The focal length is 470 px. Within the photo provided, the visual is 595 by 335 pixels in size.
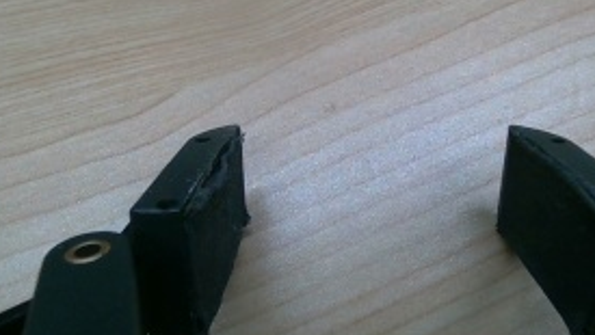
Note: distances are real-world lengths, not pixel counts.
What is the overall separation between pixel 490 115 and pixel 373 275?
52 mm

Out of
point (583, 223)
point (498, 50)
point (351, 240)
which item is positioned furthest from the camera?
point (498, 50)

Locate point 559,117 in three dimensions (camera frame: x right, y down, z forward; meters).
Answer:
(0.068, -0.013, 0.116)

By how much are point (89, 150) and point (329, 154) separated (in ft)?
0.196

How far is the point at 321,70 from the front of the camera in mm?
127

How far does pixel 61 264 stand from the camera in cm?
6.5

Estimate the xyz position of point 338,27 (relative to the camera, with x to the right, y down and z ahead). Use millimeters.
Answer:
(12, -41, 134)

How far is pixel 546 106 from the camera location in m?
0.118

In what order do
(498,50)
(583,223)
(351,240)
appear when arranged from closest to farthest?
(583,223), (351,240), (498,50)

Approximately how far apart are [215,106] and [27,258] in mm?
54

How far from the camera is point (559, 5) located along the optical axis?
0.436 ft

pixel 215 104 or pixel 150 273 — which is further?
pixel 215 104

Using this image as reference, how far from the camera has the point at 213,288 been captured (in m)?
0.077

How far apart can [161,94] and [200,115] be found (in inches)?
0.52

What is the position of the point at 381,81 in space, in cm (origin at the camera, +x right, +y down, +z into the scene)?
(2.3, -2.3, 12.4)

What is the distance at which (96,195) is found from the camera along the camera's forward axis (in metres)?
0.114

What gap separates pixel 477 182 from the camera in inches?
4.33

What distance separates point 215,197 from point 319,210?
3.7 centimetres

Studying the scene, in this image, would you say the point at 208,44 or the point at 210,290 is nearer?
the point at 210,290

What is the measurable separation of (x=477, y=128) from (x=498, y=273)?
36 mm

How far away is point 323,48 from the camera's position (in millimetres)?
131

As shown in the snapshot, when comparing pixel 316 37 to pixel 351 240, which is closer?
pixel 351 240

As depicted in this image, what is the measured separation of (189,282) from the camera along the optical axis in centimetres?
7.0
